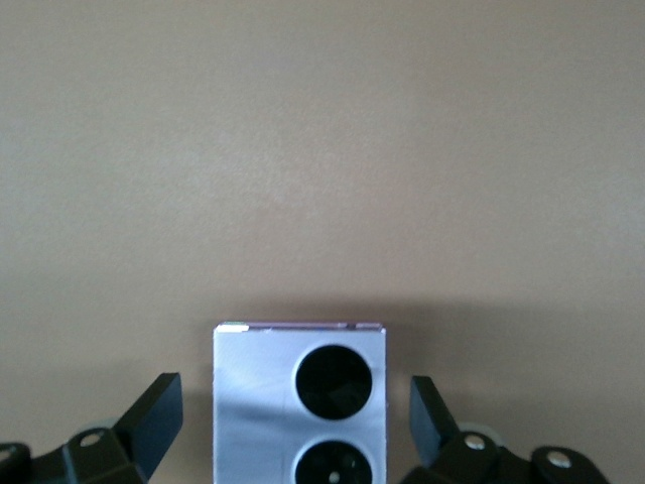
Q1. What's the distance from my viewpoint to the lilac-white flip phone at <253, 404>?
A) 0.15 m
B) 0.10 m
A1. A) 0.15 m

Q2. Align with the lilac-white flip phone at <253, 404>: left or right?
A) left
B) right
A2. A) left

